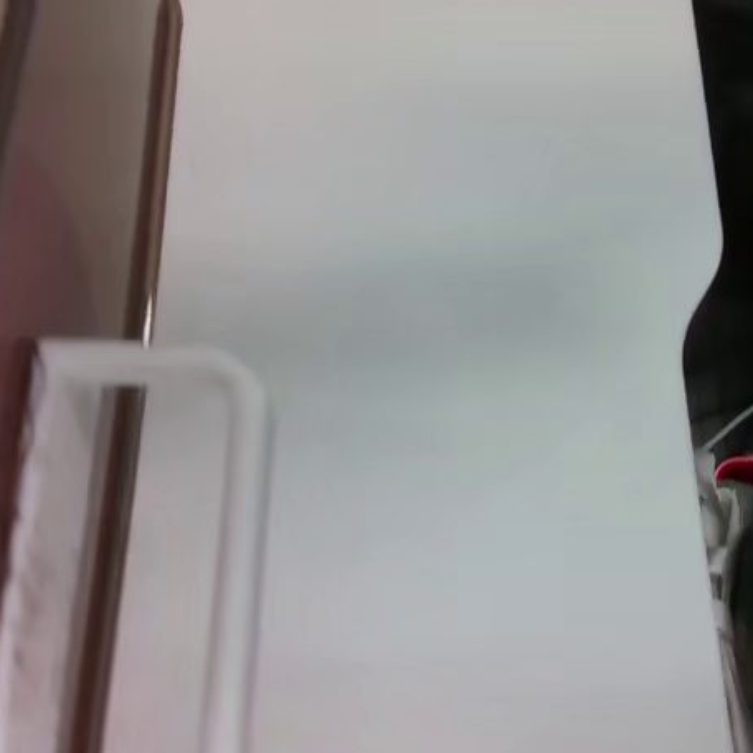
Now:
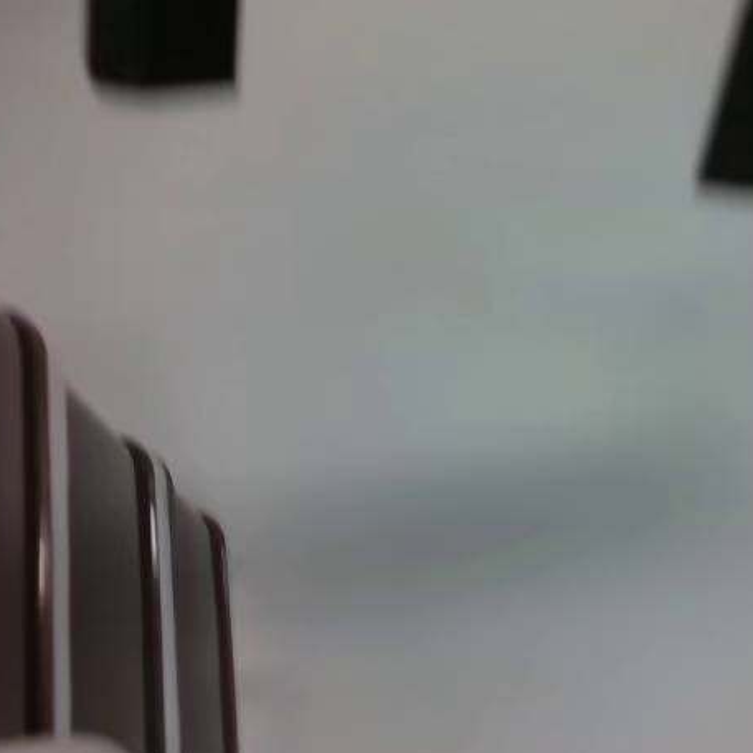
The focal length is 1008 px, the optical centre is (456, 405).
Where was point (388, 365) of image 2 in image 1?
[207, 135]
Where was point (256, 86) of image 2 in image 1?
out of view
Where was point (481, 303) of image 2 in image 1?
[313, 81]
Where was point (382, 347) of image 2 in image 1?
[202, 116]
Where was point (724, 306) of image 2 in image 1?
[567, 108]
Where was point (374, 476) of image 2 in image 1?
[178, 245]
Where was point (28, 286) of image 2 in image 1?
out of view
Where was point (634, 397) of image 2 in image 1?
[462, 190]
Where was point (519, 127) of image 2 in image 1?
out of view
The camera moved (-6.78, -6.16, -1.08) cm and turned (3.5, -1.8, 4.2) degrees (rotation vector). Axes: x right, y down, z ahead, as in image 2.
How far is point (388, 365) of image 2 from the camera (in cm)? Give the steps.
Match in image 1: (207, 135)
Lens distortion: small
With the camera's turn undone = (207, 135) rotated by (-3.5, 1.8, -4.2) degrees = (227, 219)
Shift in x = 227 − 388 = -161 px
Pixels from centre = 227 − 456 = -229 px
Depth = (focal length × move right − pixels from centre × move ahead) / shift = (1008 × (-6.78) − (-229) × (-1.08)) / (-161) = (-6834.24 − 247.32) / (-161) = -7081.56 / (-161) = 44.0 cm
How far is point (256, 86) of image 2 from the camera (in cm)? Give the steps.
Match in image 1: out of view, so can't triangulate
Depth by eye ≈ 49.5 cm
